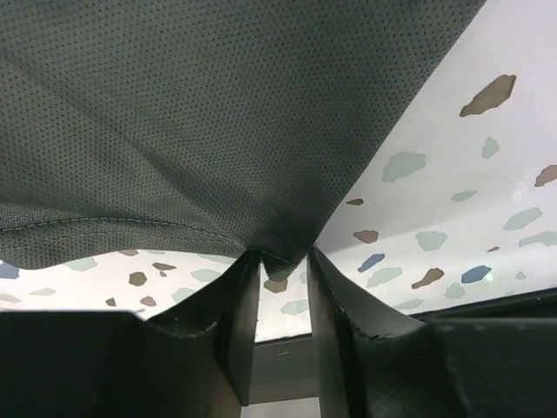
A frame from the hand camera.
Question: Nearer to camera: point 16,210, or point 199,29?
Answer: Point 199,29 is the nearer one.

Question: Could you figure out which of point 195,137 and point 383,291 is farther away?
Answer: The more distant is point 383,291.

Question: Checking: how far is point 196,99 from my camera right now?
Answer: Looks like 0.095 m.

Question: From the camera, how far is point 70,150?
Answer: 0.106 m, roughly.

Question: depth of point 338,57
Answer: Approximately 0.085 m.

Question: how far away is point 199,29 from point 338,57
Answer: approx 0.035 m

